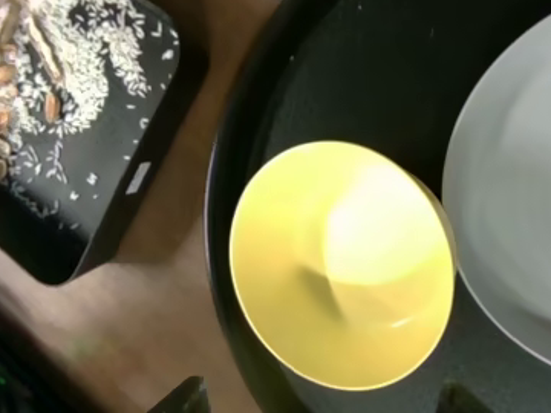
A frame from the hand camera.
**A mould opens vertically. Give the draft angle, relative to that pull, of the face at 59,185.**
89 degrees

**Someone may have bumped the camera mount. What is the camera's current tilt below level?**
67 degrees

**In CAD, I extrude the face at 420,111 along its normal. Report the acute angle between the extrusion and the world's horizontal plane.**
90 degrees

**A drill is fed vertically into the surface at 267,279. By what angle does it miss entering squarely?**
52 degrees

